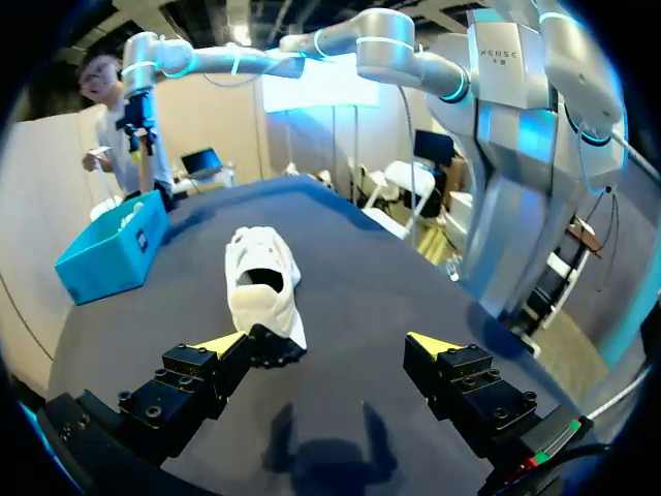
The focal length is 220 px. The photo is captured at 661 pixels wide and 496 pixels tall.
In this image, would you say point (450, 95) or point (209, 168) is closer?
point (450, 95)

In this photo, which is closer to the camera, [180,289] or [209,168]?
[180,289]

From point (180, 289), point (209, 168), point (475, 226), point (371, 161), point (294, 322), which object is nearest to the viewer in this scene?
point (294, 322)

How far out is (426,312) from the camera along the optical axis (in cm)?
32.8

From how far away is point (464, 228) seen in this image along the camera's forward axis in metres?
1.720

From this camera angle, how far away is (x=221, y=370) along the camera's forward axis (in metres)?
0.072

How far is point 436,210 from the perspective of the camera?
2422mm

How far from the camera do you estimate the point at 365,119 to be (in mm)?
2008

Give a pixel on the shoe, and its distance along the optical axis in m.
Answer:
(263, 285), 0.216 m

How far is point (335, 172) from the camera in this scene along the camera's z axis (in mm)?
2288

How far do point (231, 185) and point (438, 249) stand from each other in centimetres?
197.1

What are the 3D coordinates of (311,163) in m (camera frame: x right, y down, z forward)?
(-0.186, -0.954, 2.204)

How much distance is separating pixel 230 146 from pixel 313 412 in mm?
2399

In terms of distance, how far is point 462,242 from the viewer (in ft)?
5.856

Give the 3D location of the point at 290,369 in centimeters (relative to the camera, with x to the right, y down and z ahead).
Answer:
(-5.0, 15.3, 25.5)

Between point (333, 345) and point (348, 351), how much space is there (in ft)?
0.078

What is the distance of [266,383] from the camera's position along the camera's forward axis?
0.234 m

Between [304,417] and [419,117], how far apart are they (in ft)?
10.081
